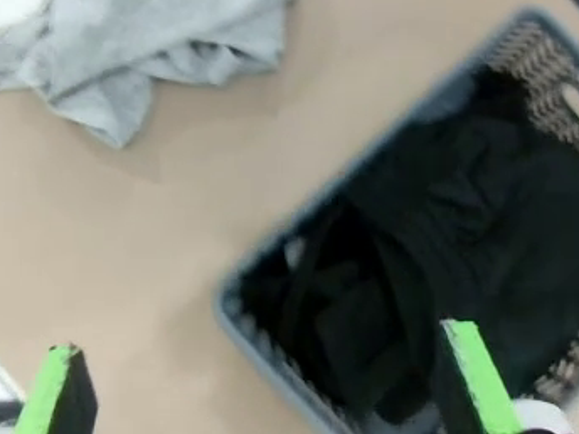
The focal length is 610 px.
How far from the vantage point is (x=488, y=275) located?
328mm

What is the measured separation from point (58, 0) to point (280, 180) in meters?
0.23

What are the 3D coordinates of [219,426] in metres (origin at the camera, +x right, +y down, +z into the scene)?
(-0.056, 0.168, 0.470)

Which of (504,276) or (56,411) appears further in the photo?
(504,276)

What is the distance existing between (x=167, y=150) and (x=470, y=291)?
0.884 ft

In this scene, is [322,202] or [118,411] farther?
[118,411]

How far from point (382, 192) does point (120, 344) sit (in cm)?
24.0

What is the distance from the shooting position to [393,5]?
0.51 m

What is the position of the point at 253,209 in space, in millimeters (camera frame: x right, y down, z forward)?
(-29, -6, 484)

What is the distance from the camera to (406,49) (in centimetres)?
50.2

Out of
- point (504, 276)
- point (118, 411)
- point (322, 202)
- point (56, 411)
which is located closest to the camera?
point (56, 411)

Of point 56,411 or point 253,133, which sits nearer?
point 56,411

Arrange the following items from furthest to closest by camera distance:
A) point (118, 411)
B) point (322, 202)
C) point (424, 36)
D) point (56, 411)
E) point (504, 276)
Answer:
point (424, 36), point (118, 411), point (322, 202), point (504, 276), point (56, 411)

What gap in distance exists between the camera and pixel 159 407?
0.47 meters

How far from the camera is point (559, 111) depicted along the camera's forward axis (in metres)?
0.45

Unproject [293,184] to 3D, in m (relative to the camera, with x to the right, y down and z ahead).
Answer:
(0.003, -0.026, 0.488)

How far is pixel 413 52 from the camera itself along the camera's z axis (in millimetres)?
502

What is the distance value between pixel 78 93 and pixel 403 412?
0.33 meters

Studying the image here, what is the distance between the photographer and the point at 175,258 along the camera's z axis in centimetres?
47.8

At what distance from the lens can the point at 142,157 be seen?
482 mm

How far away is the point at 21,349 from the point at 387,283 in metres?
0.30

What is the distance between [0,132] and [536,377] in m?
0.47

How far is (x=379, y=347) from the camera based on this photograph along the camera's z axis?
380 millimetres
